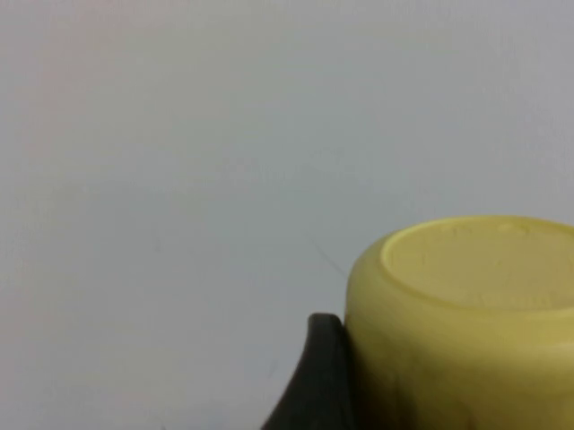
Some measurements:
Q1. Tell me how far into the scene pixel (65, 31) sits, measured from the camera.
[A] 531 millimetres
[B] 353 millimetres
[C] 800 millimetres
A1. B

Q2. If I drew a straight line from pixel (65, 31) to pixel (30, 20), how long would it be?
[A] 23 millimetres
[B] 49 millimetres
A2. A

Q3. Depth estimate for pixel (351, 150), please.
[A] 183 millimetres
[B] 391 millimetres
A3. B

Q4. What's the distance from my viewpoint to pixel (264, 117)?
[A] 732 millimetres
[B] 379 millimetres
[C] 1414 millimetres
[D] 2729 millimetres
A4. B

